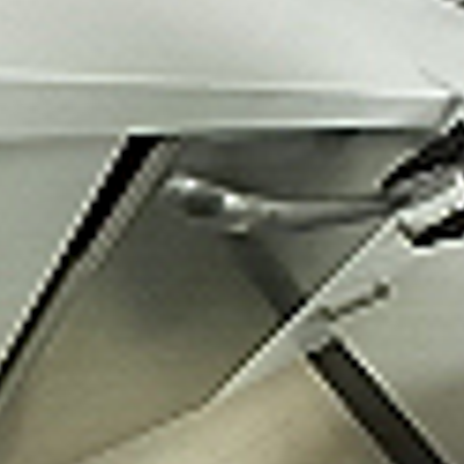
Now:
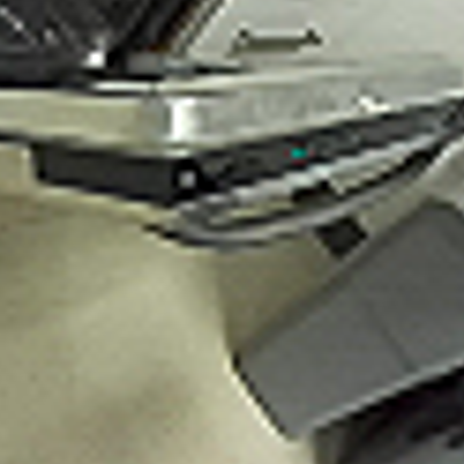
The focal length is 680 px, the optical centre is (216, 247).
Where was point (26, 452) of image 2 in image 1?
out of view
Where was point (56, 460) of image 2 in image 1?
out of view
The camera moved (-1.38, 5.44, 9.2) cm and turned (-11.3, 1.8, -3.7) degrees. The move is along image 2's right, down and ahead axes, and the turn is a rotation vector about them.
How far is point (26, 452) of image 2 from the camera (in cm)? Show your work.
Same point in image 1: out of view, so can't triangulate
Depth by eye: about 98.6 cm
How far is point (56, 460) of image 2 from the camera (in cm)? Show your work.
Same point in image 1: out of view, so can't triangulate
Depth by eye: about 100.3 cm
